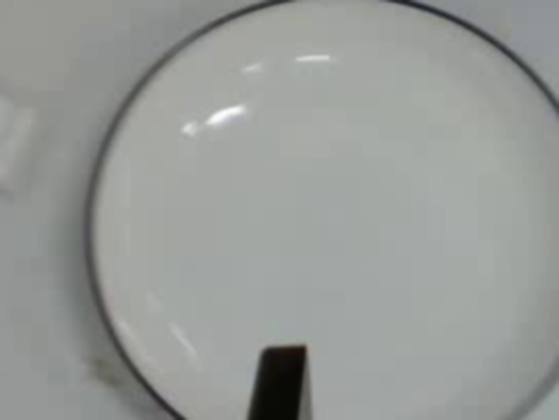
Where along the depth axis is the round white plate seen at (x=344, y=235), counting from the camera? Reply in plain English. Approximately 0.467 metres.
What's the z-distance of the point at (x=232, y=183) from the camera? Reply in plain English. It's roughly 0.468 metres from the lens.
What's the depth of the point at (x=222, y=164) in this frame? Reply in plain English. About 0.467 metres.
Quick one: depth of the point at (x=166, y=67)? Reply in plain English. The camera is 0.458 metres from the point at (x=166, y=67).
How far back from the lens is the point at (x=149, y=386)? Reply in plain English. Roughly 0.432 metres.
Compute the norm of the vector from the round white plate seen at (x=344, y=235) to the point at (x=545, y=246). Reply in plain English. I get 0.075 metres.
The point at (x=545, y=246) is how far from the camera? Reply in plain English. 0.459 metres.
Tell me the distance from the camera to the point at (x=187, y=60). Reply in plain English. 0.460 metres.
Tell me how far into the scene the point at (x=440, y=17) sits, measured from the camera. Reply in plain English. 0.471 metres, roughly.
